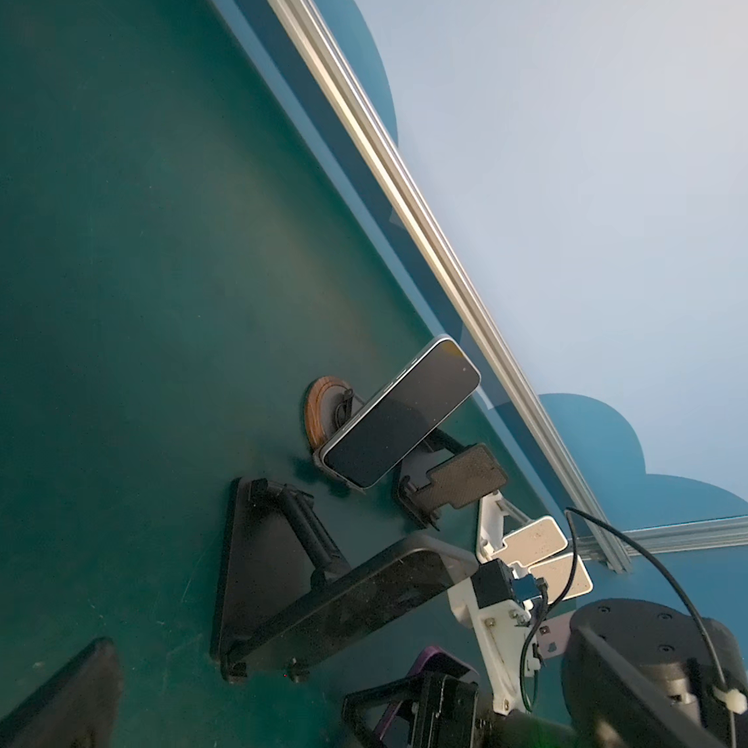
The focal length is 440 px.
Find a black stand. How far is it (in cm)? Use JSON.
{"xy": [295, 607], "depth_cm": 23.5}
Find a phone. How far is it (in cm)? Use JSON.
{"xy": [365, 448], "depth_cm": 37.5}
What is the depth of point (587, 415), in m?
0.703
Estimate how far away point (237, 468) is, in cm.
31.6
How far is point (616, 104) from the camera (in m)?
0.439
